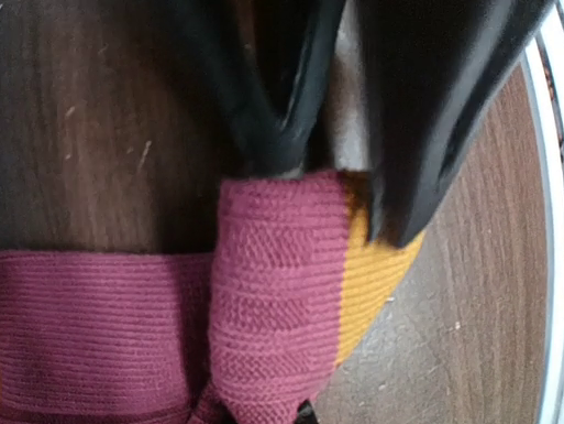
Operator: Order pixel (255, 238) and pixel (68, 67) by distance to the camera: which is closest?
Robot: pixel (255, 238)
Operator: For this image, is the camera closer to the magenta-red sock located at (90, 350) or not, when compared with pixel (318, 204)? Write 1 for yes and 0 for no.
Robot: 0
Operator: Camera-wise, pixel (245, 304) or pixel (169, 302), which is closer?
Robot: pixel (245, 304)
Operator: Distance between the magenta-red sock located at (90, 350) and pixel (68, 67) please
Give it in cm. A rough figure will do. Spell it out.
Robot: eight centimetres
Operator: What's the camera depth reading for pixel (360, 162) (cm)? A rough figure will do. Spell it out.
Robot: eleven centimetres
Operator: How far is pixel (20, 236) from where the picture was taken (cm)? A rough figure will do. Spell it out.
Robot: nine centimetres
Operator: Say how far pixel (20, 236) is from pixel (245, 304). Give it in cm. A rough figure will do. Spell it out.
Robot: seven centimetres
